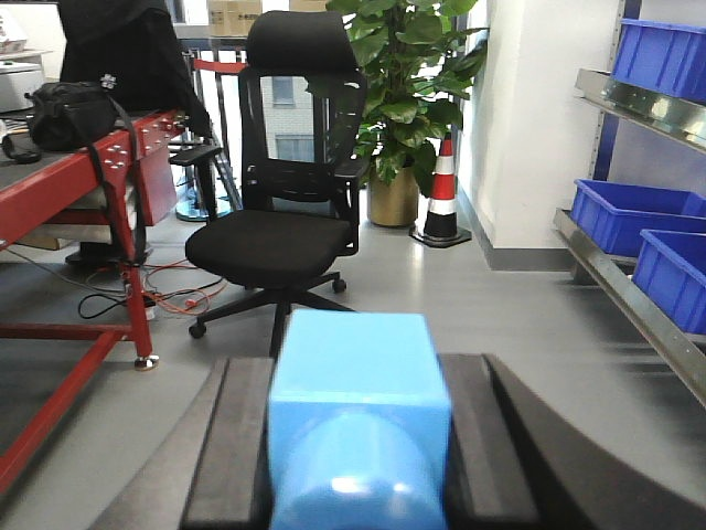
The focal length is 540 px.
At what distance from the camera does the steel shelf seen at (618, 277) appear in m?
1.6
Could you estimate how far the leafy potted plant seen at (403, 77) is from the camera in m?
2.5
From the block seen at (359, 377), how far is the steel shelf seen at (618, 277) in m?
1.7
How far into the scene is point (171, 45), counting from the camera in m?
1.7
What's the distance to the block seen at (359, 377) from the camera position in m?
0.1
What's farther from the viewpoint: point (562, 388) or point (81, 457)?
point (562, 388)
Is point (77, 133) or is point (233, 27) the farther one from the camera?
point (233, 27)
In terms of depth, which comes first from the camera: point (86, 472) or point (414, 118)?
point (86, 472)
